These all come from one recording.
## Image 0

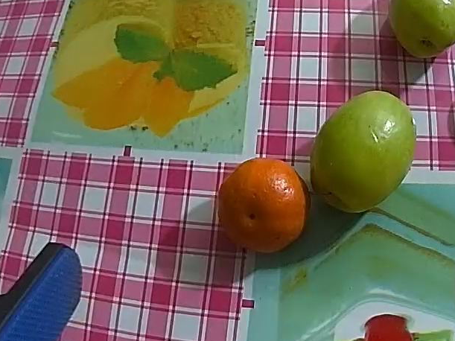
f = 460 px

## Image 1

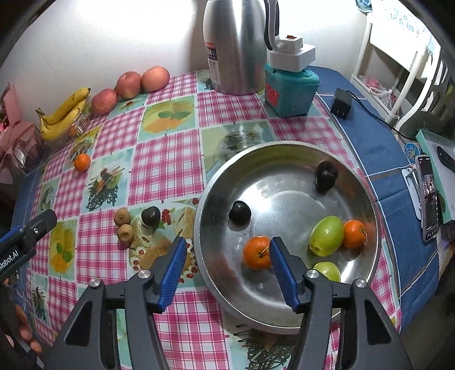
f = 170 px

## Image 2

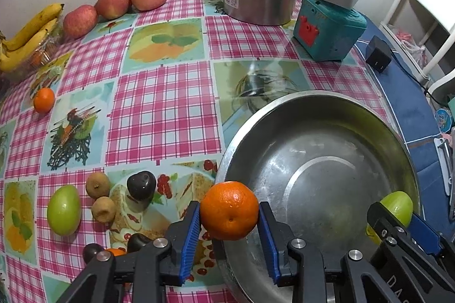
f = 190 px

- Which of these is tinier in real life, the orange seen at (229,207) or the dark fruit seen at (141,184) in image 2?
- The dark fruit
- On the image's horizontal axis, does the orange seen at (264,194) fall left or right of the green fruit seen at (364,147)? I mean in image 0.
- Left
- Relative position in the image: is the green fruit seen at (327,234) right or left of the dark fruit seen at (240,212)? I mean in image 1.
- Right
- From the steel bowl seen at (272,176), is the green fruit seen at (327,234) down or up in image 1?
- Down
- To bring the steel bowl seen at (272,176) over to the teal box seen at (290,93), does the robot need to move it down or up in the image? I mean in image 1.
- Up
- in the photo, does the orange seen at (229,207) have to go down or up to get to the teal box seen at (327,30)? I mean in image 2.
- Up
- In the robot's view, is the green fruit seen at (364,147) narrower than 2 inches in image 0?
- Yes
